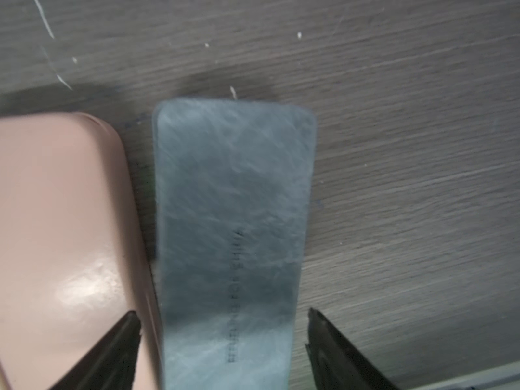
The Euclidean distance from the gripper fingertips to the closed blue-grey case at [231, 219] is 43 millimeters.
